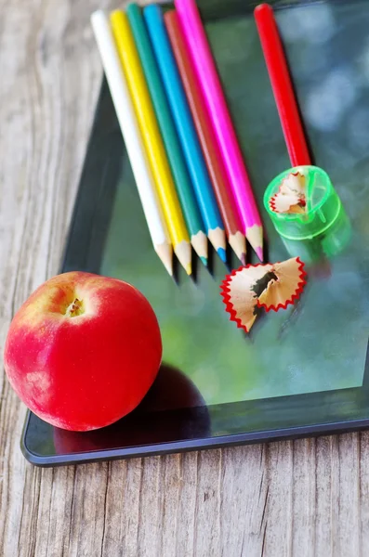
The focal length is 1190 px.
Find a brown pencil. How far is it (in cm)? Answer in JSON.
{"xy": [206, 136], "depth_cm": 60.3}
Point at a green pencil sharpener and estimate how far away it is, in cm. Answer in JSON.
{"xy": [313, 217], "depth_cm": 55.7}
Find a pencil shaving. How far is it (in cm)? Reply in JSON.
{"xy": [261, 290], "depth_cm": 54.2}
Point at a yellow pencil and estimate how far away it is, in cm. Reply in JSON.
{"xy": [151, 137], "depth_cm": 61.0}
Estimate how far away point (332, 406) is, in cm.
50.1
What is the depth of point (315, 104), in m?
0.601
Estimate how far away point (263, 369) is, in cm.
52.2
